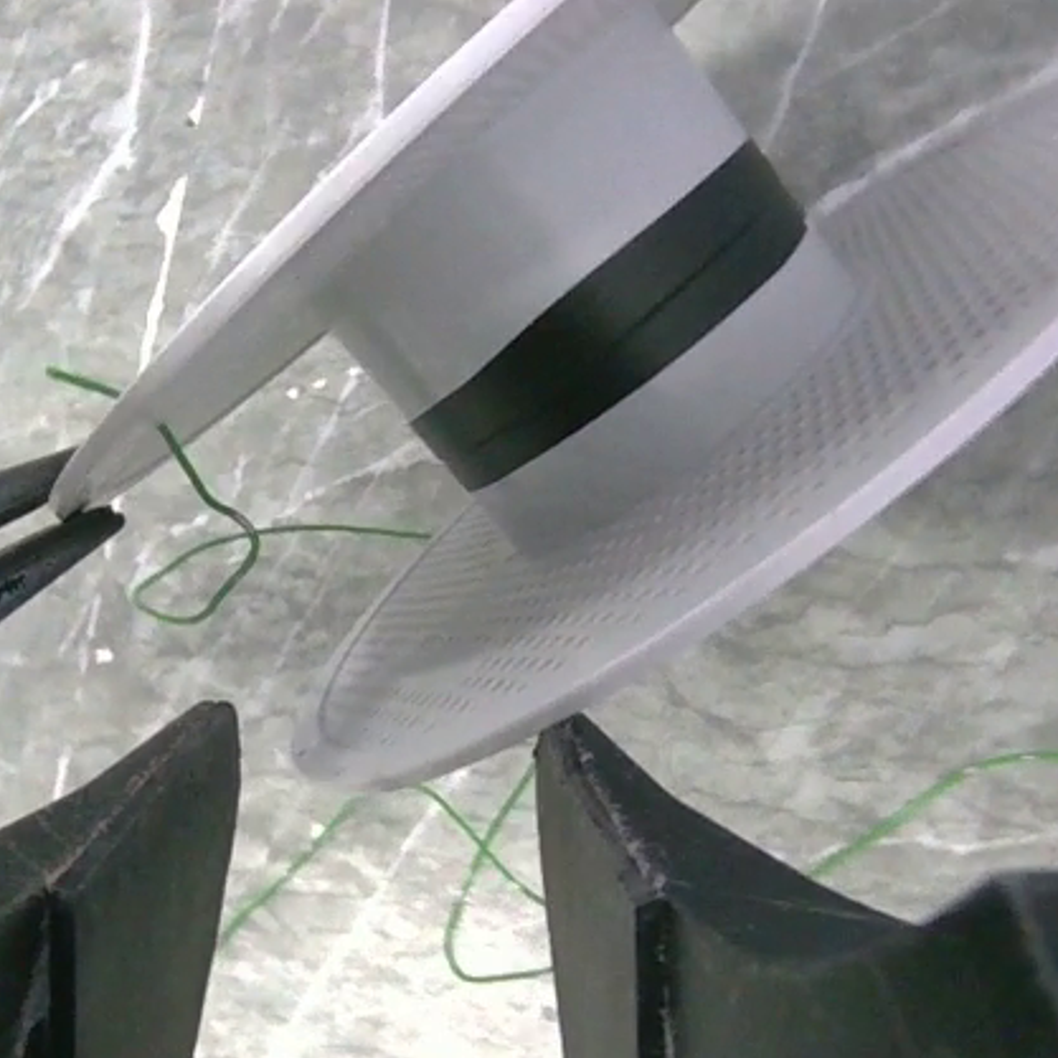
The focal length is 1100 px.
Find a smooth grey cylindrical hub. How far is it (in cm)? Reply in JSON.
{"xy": [594, 293], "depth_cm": 17.7}
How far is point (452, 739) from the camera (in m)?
0.163
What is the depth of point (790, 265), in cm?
18.1
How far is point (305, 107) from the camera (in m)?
0.374
